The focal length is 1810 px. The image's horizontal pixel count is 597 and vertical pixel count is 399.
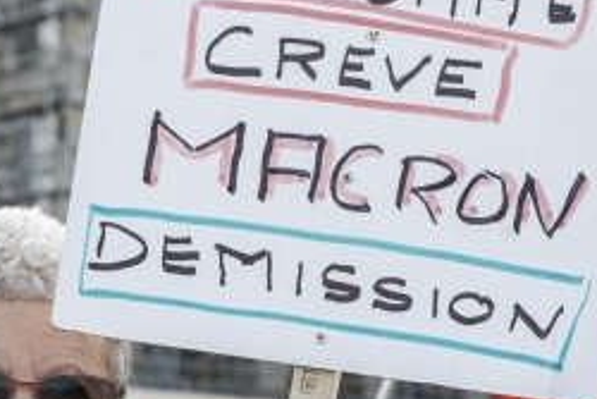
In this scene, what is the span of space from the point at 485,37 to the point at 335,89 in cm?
18

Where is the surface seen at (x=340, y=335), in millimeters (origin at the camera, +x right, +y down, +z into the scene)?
(44, 144, 1906)

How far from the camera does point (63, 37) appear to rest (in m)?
22.0

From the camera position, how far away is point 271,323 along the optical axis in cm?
191

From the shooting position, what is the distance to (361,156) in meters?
1.95

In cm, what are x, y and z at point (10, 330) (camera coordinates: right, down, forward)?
(-31, 14, 196)

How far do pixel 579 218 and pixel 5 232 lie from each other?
2.06 feet

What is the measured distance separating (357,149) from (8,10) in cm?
2212

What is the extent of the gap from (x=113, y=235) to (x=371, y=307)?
0.28 m

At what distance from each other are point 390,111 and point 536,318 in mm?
276

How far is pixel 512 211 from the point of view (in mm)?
1941

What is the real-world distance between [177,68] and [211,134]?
0.08 metres

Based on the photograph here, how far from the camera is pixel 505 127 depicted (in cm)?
197

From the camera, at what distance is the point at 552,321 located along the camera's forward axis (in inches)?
75.8

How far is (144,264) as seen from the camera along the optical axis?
75.4 inches

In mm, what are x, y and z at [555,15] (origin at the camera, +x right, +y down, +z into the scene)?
(285, -204, 2010)

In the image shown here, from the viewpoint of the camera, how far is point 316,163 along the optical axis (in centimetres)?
194

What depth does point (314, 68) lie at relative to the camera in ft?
6.52
